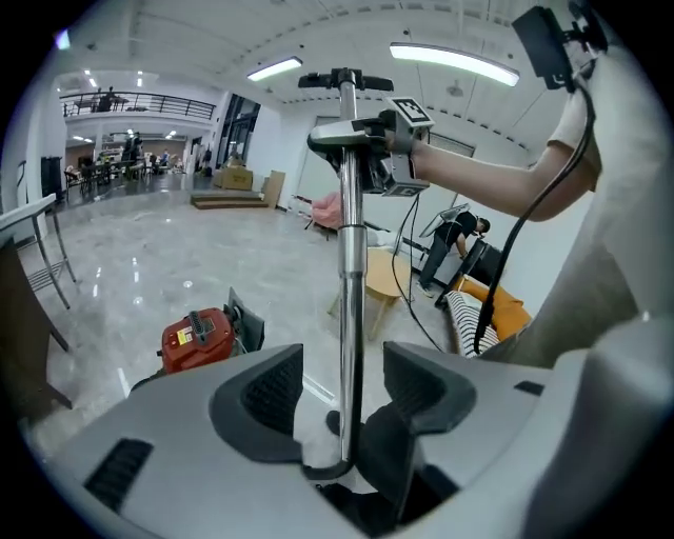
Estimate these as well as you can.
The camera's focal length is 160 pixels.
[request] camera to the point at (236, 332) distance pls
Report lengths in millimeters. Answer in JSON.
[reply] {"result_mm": 551}
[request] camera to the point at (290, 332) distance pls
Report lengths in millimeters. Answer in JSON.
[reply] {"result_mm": 1032}
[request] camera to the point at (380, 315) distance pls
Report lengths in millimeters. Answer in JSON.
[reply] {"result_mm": 1096}
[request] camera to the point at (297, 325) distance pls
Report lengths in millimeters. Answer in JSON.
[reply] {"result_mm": 1099}
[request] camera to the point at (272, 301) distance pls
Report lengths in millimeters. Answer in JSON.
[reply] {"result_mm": 1222}
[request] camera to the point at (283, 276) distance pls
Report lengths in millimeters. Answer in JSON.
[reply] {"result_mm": 1559}
